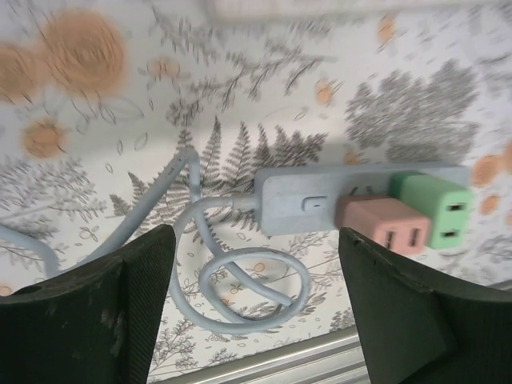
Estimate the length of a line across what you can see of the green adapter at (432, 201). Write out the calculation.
Physical span ≈ 4.7 cm
Opposite edges: (432, 176), (432, 248)
Span in pixels = 248 − 176 = 72 px
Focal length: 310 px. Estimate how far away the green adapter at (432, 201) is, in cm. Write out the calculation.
Depth = focal length × physical span / span in pixels = 310 × 4.7 / 72 = 20.2 cm
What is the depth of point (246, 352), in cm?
27.9
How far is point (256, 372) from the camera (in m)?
0.291
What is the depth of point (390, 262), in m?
0.095
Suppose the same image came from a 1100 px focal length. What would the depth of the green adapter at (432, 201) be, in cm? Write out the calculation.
Depth = focal length × physical span / span in pixels = 1100 × 4.7 / 72 = 71.8 cm
